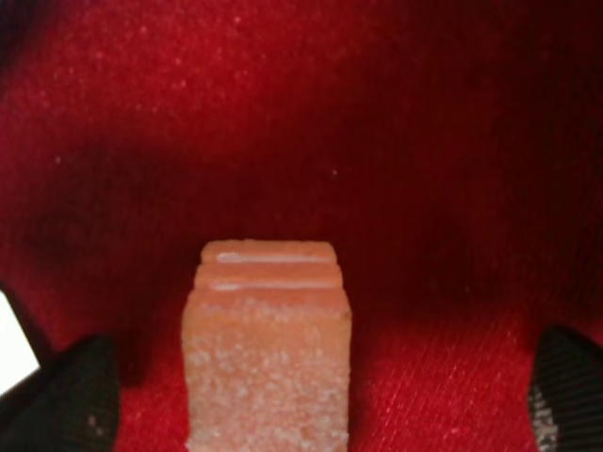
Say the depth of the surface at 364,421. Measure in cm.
13.9
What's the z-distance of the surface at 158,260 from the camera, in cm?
12.1
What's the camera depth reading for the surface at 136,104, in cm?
11.0
